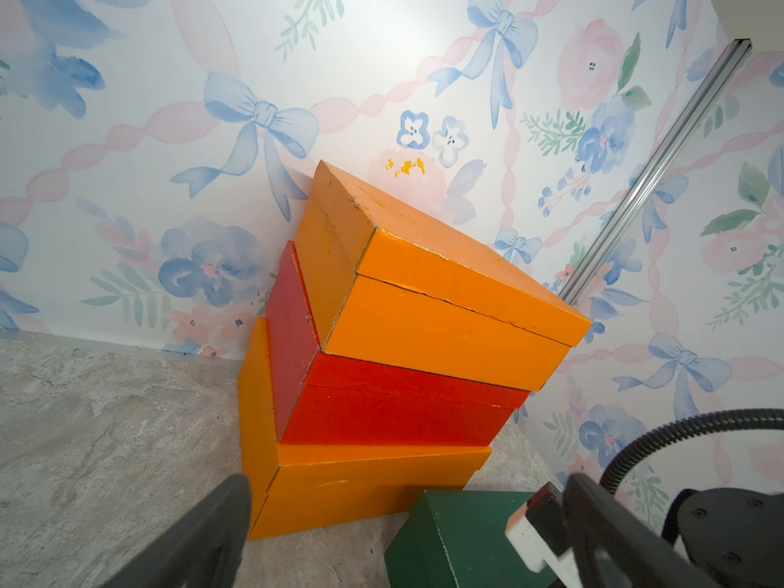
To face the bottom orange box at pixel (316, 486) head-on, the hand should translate 10.2 centimetres left and 24.6 centimetres down.
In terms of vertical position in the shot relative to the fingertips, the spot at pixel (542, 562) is further down.
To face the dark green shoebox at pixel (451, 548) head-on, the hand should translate 4.3 centimetres right and 28.8 centimetres down.
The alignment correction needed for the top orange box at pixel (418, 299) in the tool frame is 0.7 centimetres right and 4.7 centimetres down.
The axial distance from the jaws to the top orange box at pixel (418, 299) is 20.5 centimetres.
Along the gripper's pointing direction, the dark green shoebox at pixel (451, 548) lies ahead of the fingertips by 13.8 centimetres.
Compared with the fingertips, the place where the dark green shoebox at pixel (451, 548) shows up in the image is lower.
